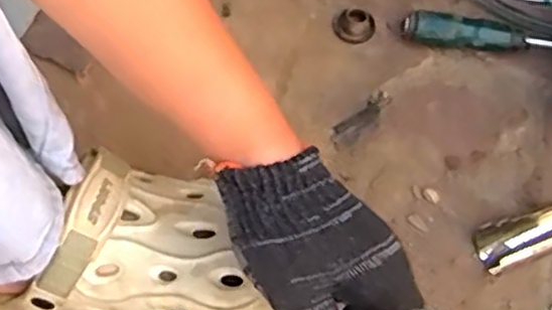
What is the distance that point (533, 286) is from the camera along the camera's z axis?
53.3 cm

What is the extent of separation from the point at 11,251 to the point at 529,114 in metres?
0.42

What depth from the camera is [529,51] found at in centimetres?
61.6

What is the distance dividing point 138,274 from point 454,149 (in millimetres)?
284

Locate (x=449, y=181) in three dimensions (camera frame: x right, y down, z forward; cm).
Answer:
(13.6, 2.1, 56.4)

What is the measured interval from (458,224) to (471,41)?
0.16m

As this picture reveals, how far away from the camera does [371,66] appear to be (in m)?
0.61

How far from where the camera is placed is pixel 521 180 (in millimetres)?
568

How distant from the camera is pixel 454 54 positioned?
24.48 inches

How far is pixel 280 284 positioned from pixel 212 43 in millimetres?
114

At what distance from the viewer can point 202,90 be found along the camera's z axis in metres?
0.33

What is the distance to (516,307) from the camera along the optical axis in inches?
20.60

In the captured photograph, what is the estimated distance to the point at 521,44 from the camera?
0.61 m

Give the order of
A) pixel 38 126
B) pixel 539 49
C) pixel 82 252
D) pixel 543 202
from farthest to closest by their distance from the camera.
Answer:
pixel 539 49, pixel 543 202, pixel 82 252, pixel 38 126

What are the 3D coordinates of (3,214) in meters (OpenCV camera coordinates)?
(-0.129, 0.028, 0.341)

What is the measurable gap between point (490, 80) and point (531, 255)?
166mm

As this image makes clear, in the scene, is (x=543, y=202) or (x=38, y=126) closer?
(x=38, y=126)

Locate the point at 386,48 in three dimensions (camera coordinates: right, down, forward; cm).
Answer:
(9.5, -9.2, 62.2)

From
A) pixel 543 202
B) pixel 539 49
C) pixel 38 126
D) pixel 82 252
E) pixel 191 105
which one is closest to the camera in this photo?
pixel 191 105

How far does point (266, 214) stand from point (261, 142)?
34mm

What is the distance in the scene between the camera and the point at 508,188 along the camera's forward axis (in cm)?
56.5

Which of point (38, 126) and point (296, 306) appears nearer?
point (296, 306)

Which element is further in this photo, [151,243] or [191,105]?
[151,243]
